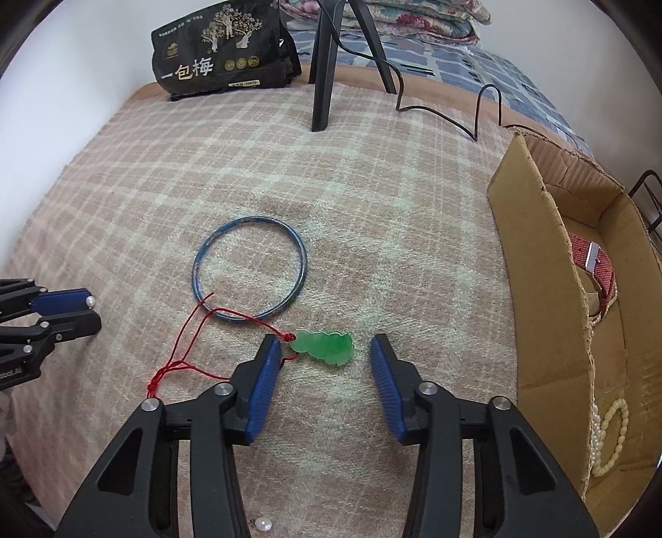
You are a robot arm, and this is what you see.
> What depth does the camera see the surface at 246,481 at?
It's roughly 8.9 cm from the lens.
> If you measured straight from the surface at 188,390 to the surface at 246,481 with a ruler, what would you get?
Estimated: 5.6 cm.
> Please tell me the depth of the surface at 451,383 as seen from the camera.
I'd estimate 10.8 cm.
> What distance separates the surface at 392,268 from the surface at 450,82?
Approximately 43.8 cm.
> From the camera, how far is the surface at 151,273?
14.4 cm or so.
